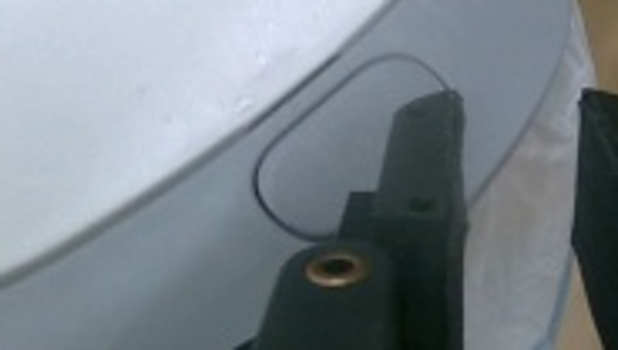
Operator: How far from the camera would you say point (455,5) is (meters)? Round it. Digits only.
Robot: 0.15
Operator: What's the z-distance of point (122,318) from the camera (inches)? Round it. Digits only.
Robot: 5
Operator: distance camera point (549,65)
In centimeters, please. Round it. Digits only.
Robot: 15
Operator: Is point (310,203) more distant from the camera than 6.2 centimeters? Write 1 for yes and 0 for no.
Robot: 1
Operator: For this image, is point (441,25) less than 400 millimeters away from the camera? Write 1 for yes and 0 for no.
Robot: 1
